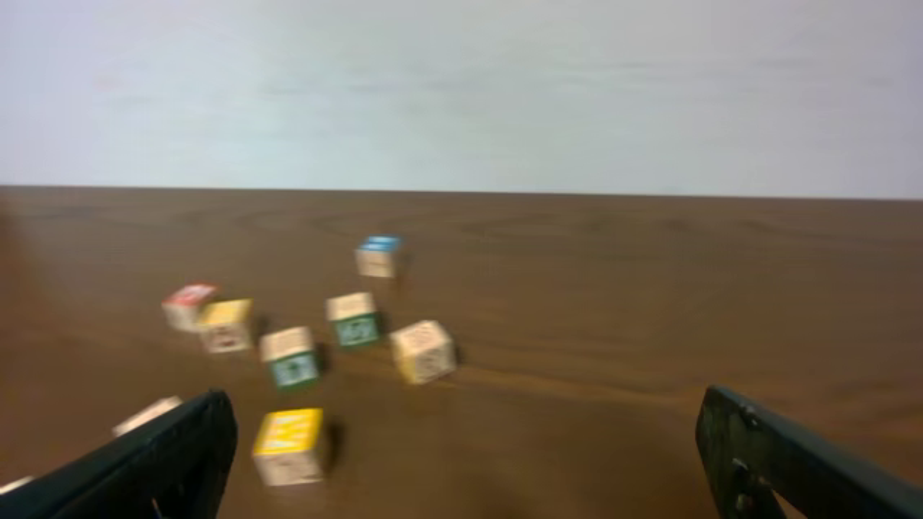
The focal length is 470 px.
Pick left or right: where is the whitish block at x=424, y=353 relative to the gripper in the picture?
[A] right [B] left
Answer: B
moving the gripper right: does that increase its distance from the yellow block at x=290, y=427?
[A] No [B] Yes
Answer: B
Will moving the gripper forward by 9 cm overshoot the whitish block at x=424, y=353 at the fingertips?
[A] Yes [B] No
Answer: B
